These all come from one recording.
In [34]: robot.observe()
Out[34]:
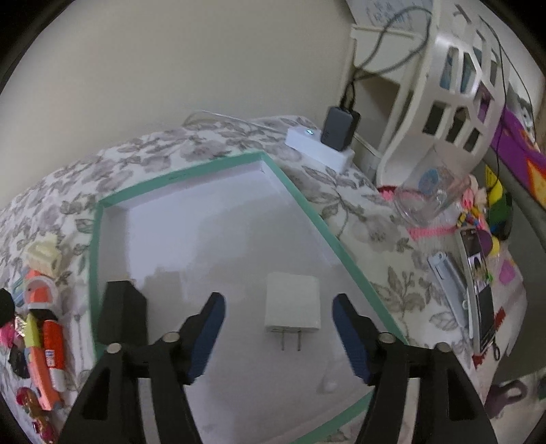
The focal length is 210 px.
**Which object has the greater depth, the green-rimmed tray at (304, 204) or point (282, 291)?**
green-rimmed tray at (304, 204)

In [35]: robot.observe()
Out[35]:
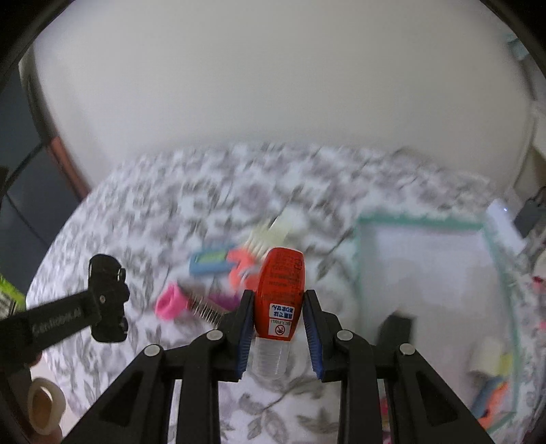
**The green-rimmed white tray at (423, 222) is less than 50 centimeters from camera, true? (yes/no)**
Yes.

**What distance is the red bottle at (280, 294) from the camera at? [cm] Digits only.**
10.9

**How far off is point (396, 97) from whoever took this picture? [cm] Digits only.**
31.3

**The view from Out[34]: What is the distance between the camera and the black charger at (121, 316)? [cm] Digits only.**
11.2

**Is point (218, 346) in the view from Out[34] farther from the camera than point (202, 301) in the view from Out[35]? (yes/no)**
No.

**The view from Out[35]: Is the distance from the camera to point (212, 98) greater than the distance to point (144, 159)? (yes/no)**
No.

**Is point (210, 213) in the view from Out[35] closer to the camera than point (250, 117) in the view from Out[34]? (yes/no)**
Yes.

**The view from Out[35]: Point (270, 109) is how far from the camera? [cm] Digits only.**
42.8

